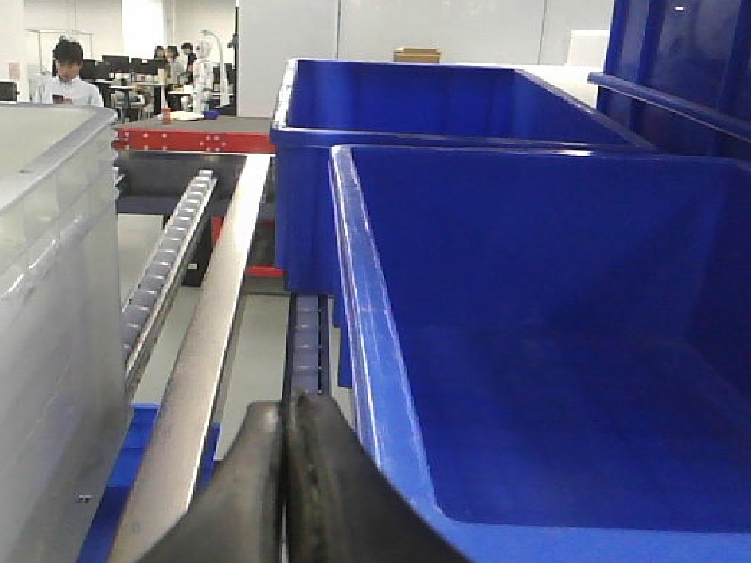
The along-axis distance from the fingertips to the metal rail seen at <164, 487> works out to 8.6 inches.
The TCP must translate sideways to align with the metal rail seen at <164, 487>, by 2.6 inches to the left.
